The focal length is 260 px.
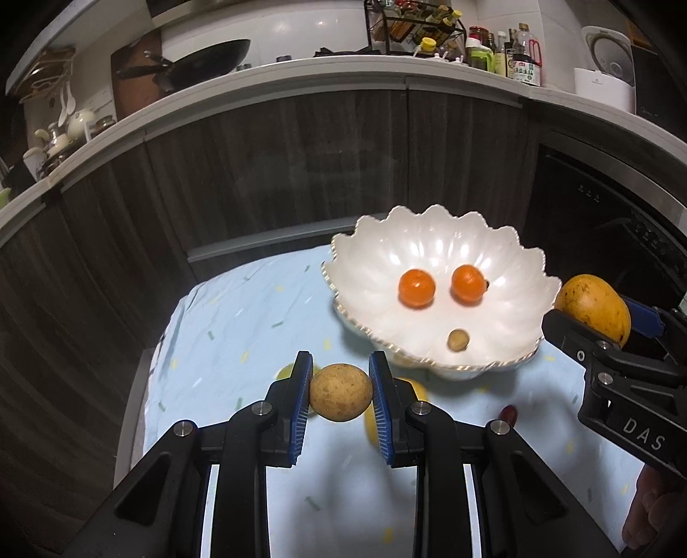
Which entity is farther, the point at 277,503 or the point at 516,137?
the point at 516,137

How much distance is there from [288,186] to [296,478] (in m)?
0.548

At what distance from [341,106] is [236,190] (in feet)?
0.972

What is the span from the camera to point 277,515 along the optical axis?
15.5cm

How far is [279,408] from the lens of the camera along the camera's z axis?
0.254 ft

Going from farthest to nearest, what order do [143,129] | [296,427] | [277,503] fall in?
[143,129] > [277,503] > [296,427]

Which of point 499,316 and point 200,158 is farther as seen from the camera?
point 200,158

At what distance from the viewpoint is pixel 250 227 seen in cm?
60.0

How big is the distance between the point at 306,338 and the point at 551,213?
2.372ft

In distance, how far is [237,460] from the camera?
0.170ft

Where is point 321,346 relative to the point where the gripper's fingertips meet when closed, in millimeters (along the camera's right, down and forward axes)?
(-20, 25, 161)

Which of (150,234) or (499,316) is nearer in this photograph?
(499,316)

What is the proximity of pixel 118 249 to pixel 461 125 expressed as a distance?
3.144 ft

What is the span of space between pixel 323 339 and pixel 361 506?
18.4 cm

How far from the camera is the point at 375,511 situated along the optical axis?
15.6 centimetres

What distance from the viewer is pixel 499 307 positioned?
297 mm

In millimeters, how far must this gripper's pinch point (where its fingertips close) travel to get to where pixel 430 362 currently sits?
102

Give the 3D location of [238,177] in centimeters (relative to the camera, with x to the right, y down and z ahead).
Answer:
(-22.4, -25.4, 51.5)

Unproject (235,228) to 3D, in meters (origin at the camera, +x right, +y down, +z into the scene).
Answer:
(-0.255, -0.154, 0.595)

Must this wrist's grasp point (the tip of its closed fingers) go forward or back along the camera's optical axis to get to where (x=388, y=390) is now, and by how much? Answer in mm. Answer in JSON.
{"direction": "back", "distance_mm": 45}

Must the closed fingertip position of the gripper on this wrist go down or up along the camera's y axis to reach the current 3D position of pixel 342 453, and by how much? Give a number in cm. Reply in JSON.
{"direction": "down", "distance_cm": 10.5}

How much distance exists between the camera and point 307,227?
2.055 feet

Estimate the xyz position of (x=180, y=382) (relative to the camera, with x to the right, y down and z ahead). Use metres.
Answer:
(-0.184, 0.104, 0.253)

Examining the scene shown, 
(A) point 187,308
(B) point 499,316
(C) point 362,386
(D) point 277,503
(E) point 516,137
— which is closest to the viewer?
(C) point 362,386

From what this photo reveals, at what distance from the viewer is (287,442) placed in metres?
0.064

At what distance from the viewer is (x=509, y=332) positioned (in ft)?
0.858

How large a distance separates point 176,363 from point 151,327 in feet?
2.131
